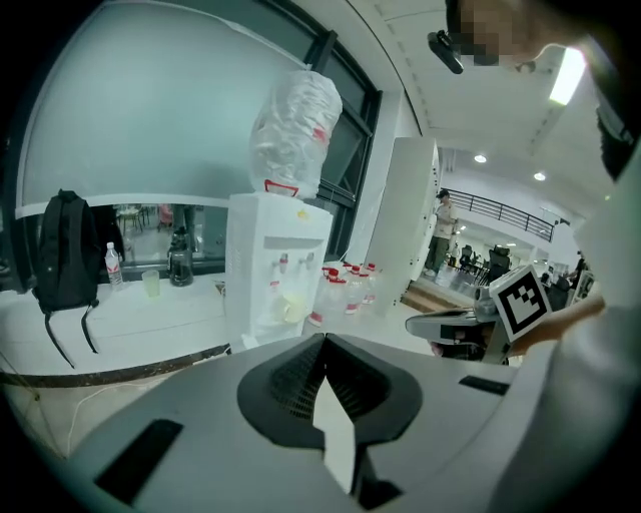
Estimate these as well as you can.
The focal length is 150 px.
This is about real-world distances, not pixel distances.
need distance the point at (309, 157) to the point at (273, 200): Approximately 19.9 centimeters
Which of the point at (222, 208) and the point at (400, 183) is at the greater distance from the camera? The point at (400, 183)
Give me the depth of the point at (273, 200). Approximately 37.1 centimeters
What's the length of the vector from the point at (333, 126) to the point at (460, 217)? Approximately 799.8 centimeters
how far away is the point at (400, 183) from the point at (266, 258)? Approximately 147.9 centimeters
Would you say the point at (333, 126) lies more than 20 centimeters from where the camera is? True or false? True
